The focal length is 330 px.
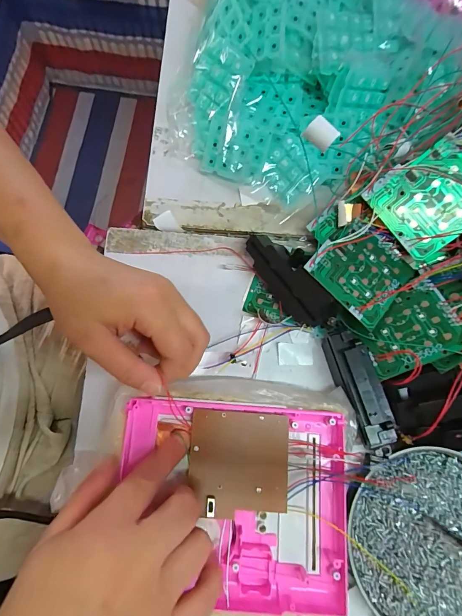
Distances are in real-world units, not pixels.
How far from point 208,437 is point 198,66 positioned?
0.327m

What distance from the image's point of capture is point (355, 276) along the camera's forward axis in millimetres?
277

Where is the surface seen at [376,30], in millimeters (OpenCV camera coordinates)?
(132, -253, 321)

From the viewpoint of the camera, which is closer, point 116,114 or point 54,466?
point 54,466

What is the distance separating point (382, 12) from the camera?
1.045 ft

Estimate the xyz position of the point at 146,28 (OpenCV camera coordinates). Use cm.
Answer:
(-24.2, -79.2, 96.6)

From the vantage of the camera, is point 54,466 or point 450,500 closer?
point 450,500

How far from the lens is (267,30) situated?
1.008 feet

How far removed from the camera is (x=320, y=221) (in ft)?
1.021

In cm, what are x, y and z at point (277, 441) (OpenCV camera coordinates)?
(3.4, 10.1, 24.9)

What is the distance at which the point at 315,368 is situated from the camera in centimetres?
30.2

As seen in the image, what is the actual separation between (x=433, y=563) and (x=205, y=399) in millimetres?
202

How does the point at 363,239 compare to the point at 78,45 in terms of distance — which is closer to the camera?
the point at 363,239

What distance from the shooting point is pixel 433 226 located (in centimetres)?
27.7

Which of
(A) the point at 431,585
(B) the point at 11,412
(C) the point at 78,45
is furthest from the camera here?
(C) the point at 78,45

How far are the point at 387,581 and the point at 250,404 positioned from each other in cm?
17.0

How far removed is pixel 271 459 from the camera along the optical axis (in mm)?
246

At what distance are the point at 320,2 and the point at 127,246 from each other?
282mm

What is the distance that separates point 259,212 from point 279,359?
0.145 meters

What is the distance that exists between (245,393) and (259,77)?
0.956 feet

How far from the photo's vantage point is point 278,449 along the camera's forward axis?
0.248 meters

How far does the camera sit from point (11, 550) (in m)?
0.311

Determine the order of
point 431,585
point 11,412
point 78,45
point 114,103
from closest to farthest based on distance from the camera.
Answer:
1. point 431,585
2. point 11,412
3. point 78,45
4. point 114,103
